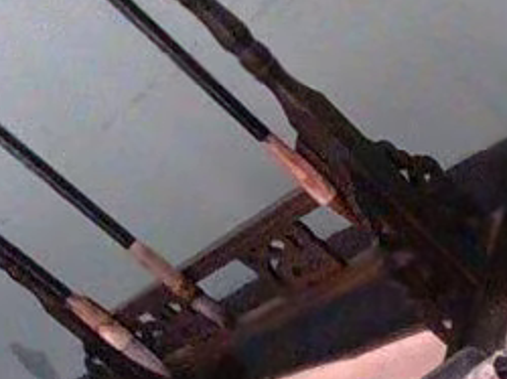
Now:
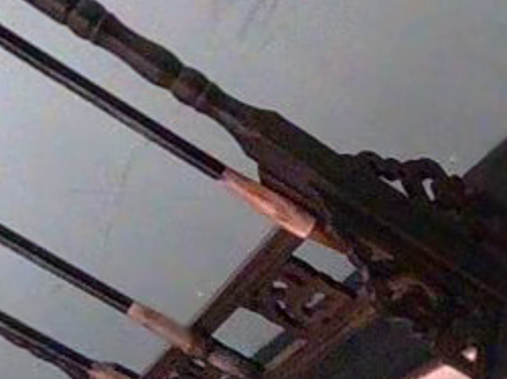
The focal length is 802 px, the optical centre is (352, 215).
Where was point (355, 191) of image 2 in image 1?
[374, 172]
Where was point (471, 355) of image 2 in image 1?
[448, 325]
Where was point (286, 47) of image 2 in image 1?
[296, 36]
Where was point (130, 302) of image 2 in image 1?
[132, 240]
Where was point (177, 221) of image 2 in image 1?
[146, 178]
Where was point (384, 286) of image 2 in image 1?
[390, 255]
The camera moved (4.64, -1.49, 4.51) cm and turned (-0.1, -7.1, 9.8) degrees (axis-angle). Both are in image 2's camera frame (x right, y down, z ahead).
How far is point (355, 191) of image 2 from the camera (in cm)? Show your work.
In image 1: (374, 172)
Lens distortion: small
Without the rotation = (374, 172) rotated by (0.1, 7.1, -9.8) degrees = (466, 158)
Parallax in x = 466 − 355 = 111 px
Pixels from centre = 466 − 352 = 114 px
Depth = (focal length × move right − pixels from centre × move ahead) ÷ parallax = (802 × 4.64 − 114 × 4.51) ÷ 111 = (3721.28 − 514.14) ÷ 111 = 3207.14 ÷ 111 = 28.9 cm
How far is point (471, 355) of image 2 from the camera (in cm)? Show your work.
In image 1: (448, 325)
Lens distortion: small
Without the rotation = (448, 325) rotated by (0.1, 7.1, -9.8) degrees = (568, 299)
Parallax in x = 568 − 471 = 97 px
Pixels from centre = 568 − 352 = 216 px
Depth = (focal length × move right − pixels from centre × move ahead) ÷ parallax = (802 × 4.64 − 216 × 4.51) ÷ 97 = (3721.28 − 974.16) ÷ 97 = 2747.12 ÷ 97 = 28.3 cm
